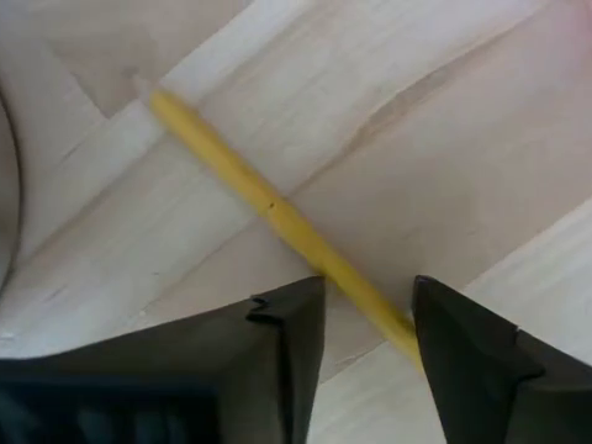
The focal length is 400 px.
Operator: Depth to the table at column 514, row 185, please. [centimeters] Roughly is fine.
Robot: ~9 centimeters
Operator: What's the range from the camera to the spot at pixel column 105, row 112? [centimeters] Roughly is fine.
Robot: ~10 centimeters
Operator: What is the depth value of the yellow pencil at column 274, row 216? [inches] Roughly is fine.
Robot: ~4 inches
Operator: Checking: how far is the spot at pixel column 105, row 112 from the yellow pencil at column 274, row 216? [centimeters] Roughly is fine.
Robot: ~5 centimeters
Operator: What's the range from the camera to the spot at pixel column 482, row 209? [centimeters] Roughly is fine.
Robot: ~9 centimeters
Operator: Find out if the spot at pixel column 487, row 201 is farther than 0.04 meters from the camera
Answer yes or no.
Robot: yes
